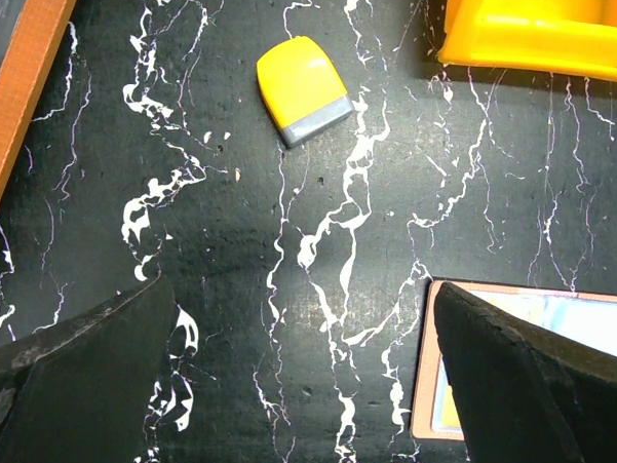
From the lens, the point at column 420, row 18 is about 272 mm away.
The point at column 374, row 424 sits 289 mm from the camera.
The point at column 160, row 415 has a depth from the camera of 278 mm.
Of the point at column 352, row 330 and the point at column 571, row 387, nearest the camera position is the point at column 571, row 387.
From the lens, the point at column 391, row 52 is about 272 mm away.
The 3D distance between the point at column 391, row 52 and the point at column 420, row 18 comes to 27 mm.
The camera sees the point at column 415, row 257 at a depth of 283 mm.
